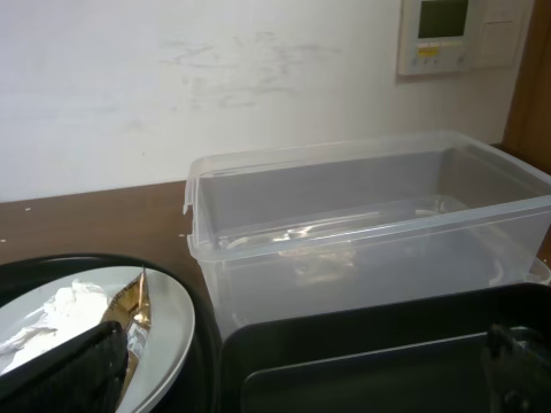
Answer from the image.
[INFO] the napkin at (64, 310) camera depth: 35.8cm
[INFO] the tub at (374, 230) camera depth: 27.3cm
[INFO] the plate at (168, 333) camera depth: 31.5cm
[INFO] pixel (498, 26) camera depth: 56.5cm
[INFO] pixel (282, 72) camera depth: 56.6cm
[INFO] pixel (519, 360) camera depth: 7.5cm
